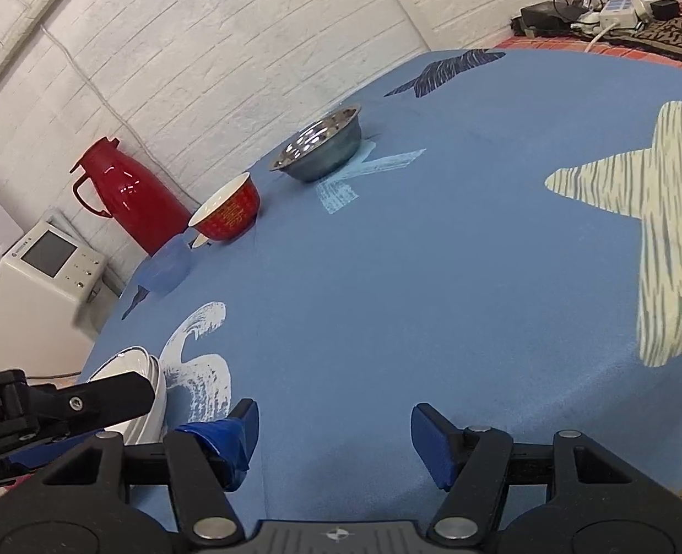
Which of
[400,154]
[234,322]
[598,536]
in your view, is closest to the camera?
[598,536]

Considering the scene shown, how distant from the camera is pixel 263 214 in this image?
0.556 m

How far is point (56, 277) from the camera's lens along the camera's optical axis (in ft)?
2.488

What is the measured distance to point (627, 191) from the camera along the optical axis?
0.633ft

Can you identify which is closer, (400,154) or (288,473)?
(288,473)

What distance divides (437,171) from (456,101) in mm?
179

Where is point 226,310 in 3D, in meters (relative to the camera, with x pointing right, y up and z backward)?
(-0.112, -0.031, -0.390)

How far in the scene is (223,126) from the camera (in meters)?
0.883

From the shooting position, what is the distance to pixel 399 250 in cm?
28.8

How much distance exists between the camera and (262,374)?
0.901 feet

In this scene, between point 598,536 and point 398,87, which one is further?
point 398,87

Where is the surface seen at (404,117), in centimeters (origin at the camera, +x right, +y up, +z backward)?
(8.3, 21.3, -51.7)

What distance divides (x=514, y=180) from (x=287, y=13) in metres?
0.773

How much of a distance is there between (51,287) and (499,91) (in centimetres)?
89.4

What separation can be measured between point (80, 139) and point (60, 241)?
256mm

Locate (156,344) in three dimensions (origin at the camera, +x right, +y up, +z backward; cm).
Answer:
(-22.0, -7.7, -45.0)

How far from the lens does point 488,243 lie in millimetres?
237

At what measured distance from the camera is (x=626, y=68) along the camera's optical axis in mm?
288

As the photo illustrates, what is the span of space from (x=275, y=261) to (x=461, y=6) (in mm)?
850

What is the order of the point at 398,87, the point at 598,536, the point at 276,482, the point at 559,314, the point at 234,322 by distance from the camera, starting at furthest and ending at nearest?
1. the point at 398,87
2. the point at 234,322
3. the point at 276,482
4. the point at 559,314
5. the point at 598,536

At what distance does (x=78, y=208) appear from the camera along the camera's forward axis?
0.892 metres

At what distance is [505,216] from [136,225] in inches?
32.05

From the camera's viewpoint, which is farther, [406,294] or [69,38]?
[69,38]
